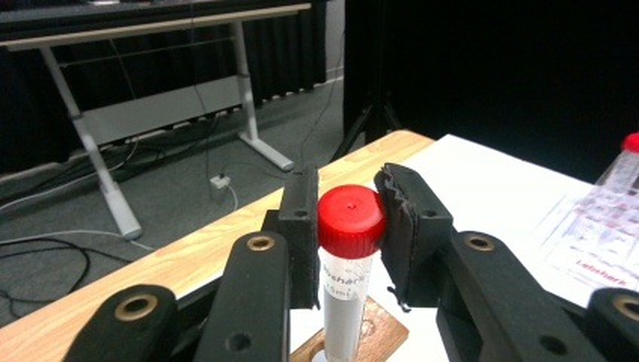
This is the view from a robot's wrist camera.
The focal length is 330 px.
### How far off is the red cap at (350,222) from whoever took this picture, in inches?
approx. 3 inches

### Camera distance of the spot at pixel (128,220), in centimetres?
approx. 130 centimetres

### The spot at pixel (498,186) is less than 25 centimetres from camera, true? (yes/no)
no

